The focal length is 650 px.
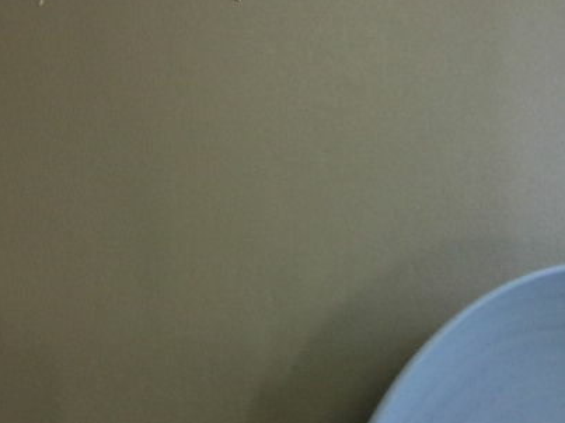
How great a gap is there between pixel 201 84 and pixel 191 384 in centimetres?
9.9

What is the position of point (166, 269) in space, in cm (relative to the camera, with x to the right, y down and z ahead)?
(-3.6, 1.8, 20.5)

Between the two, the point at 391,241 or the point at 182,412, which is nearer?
the point at 182,412

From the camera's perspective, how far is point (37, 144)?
0.661 feet

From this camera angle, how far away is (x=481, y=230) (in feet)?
0.806

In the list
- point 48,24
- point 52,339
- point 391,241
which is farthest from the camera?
point 391,241

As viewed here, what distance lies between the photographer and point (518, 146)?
0.856 ft

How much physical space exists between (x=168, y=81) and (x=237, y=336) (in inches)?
3.44

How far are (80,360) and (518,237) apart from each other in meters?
0.164

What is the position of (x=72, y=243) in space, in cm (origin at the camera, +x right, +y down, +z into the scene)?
(-6.3, 0.9, 19.8)

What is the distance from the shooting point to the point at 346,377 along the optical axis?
214 mm

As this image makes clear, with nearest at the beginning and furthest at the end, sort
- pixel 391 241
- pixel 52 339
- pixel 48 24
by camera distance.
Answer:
pixel 52 339 < pixel 48 24 < pixel 391 241

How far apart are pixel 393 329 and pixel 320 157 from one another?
0.065 metres

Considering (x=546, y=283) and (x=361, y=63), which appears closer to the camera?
(x=546, y=283)

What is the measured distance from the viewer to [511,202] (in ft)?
0.831

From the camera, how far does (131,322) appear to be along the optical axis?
197mm

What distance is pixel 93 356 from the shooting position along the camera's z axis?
0.629 feet

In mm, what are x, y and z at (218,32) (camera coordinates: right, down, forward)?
(-23, -63, 230)

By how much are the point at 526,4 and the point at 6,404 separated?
25.2 centimetres

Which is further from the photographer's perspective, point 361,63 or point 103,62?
point 361,63

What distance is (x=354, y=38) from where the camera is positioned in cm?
24.8

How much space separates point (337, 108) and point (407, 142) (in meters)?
0.030

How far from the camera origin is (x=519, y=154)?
0.853 ft
